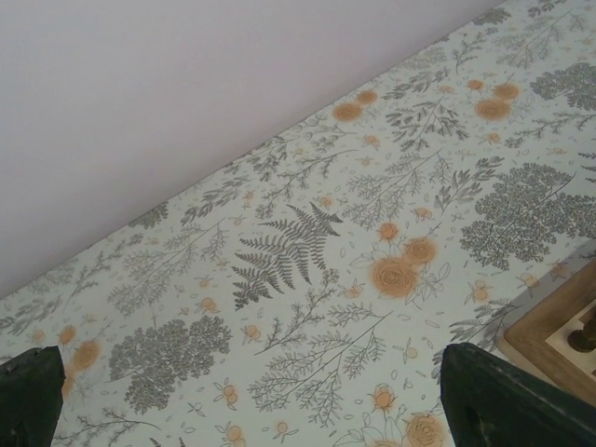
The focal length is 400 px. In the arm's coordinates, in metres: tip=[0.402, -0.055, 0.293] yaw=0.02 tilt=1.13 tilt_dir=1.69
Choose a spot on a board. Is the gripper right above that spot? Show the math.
Board: at (535, 346)
Spot straight below the gripper: below the picture
Error right in the picture ≈ 0.175 m
Error up in the picture ≈ 0.090 m
Picture right, in the arm's axes = (cos(yaw), sin(yaw)) = (cos(0.02), sin(0.02)) = (1.000, 0.020)
Picture up, in the arm's axes = (-sin(yaw), cos(yaw)) = (-0.020, 1.000)
Move = error right · picture right + error up · picture up = 0.175 · (1.000, 0.020) + 0.090 · (-0.020, 1.000) = (0.173, 0.093) m
New position = tip + move = (0.402, -0.055) + (0.173, 0.093) = (0.575, 0.038) m
Distance to move = √(0.173² + 0.093²) = 0.196 m
Lined up (within 0.02 m)? 0.196 ≥ 0.02, so no
